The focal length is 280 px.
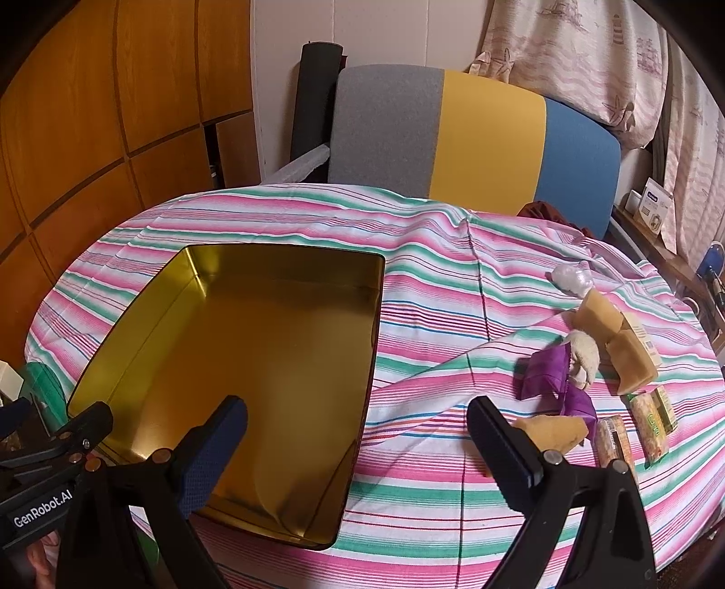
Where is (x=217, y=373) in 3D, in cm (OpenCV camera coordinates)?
(-13.9, 5.7, 25.1)

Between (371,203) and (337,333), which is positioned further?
(371,203)

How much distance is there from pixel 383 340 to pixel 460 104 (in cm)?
88.6

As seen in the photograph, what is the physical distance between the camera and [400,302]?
0.310m

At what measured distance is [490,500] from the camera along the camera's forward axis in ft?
0.540

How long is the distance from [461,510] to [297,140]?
1226 millimetres

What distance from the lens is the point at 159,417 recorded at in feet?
0.691

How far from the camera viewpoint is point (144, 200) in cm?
65.4

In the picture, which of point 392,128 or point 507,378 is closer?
point 507,378

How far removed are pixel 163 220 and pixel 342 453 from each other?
0.608m

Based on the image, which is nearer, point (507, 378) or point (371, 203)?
point (507, 378)

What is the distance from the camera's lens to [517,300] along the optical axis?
331 millimetres

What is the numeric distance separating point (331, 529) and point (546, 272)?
456mm

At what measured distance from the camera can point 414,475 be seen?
0.607 ft

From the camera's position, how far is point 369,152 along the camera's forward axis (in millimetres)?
856

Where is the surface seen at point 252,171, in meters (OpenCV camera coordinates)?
(-0.529, -0.744, 1.214)

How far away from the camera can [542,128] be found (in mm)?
621
